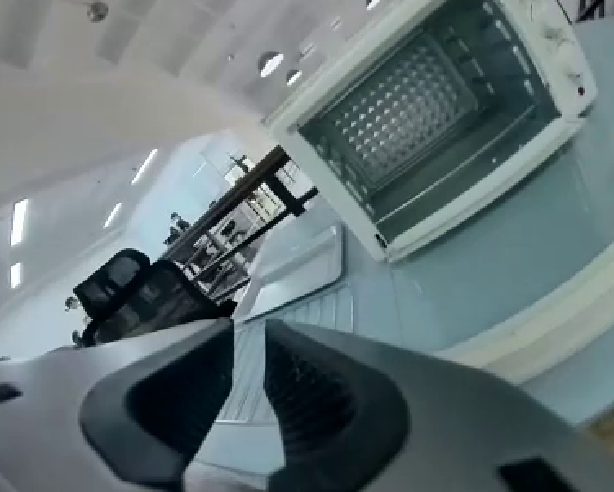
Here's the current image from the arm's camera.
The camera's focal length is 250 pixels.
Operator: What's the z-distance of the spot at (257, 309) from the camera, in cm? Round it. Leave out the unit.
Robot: 59
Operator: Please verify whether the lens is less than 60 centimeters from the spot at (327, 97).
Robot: yes
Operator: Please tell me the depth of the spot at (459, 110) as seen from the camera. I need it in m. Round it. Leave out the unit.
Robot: 0.47
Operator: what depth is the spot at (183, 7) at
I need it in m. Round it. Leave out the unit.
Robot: 2.19
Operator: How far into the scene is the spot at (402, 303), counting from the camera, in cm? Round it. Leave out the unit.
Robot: 33
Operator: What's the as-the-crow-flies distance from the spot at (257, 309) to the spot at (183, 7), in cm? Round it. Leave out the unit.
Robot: 412
